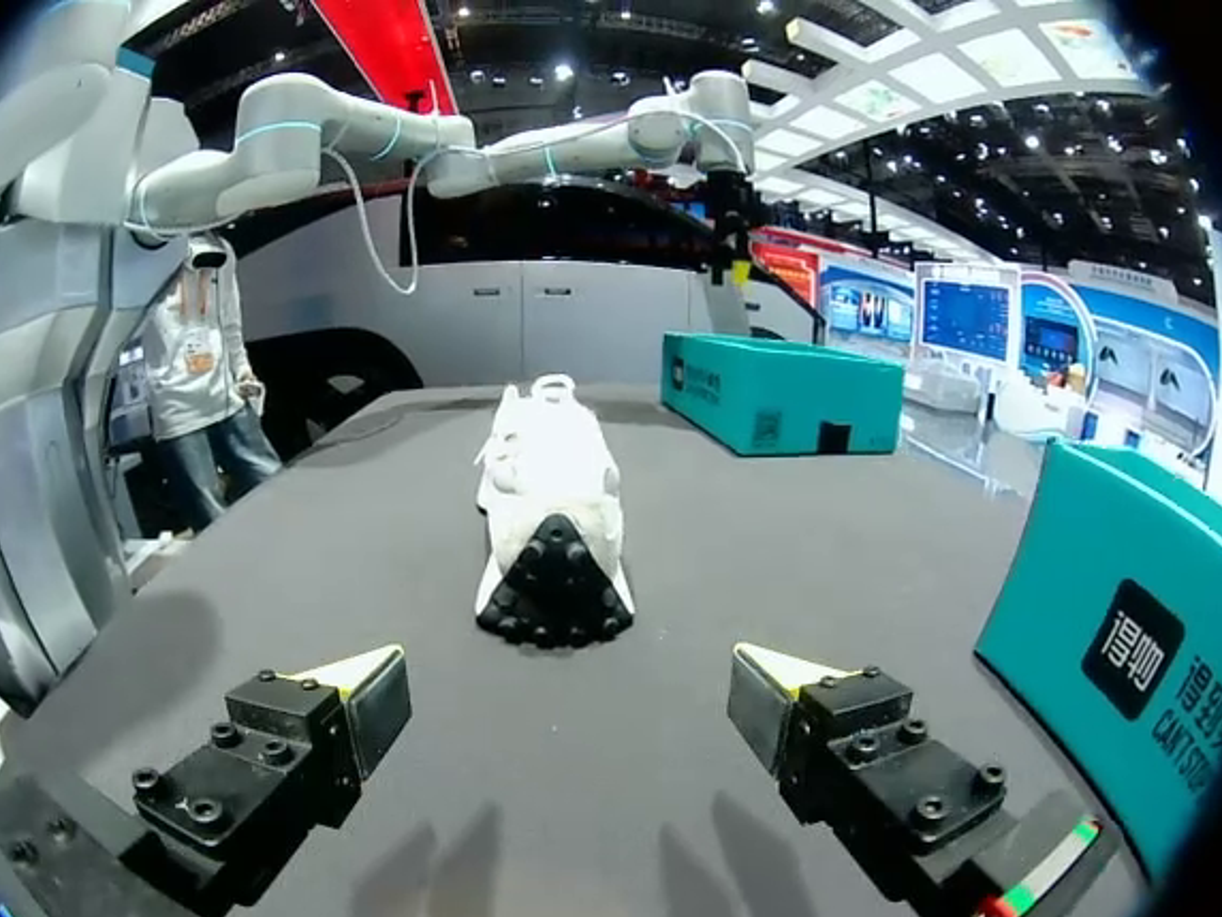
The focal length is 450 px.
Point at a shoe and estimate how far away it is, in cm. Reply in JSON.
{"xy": [552, 588], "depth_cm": 22.5}
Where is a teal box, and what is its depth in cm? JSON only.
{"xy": [765, 396], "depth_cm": 52.6}
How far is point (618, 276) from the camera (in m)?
2.508
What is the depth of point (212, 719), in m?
0.156
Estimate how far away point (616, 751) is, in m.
0.171
